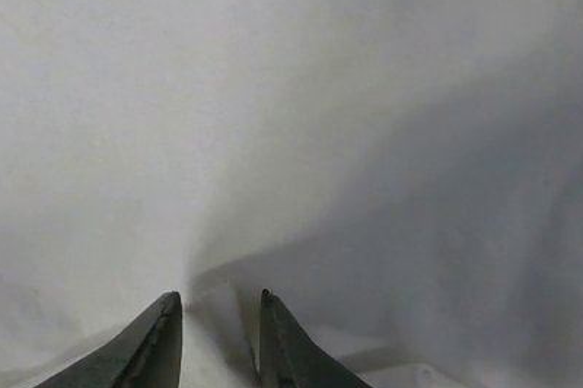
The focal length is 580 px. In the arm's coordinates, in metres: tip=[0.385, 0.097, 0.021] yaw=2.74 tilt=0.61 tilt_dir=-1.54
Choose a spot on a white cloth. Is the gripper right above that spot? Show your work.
White cloth: pixel (400, 110)
Going straight down, the gripper lands at: (228, 295)
Offset right in the image ≈ 0.041 m
Offset up in the image ≈ 0.051 m
Image right, in the arm's axes = (cos(yaw), sin(yaw)) = (cos(2.74), sin(2.74)) = (-0.920, 0.391)
Image up, in the arm's axes = (-sin(yaw), cos(yaw)) = (-0.391, -0.920)
Move = offset right × image right + offset up × image up = 0.041 × (-0.920, 0.391) + 0.051 × (-0.391, -0.920) = (-0.058, -0.031) m
New position = tip + move = (0.385, 0.097) + (-0.058, -0.031) = (0.327, 0.066) m
Distance to move = √((-0.058)² + (-0.031)²) = 0.066 m
Lined up (within 0.02 m)? 0.066 ≥ 0.02, so no
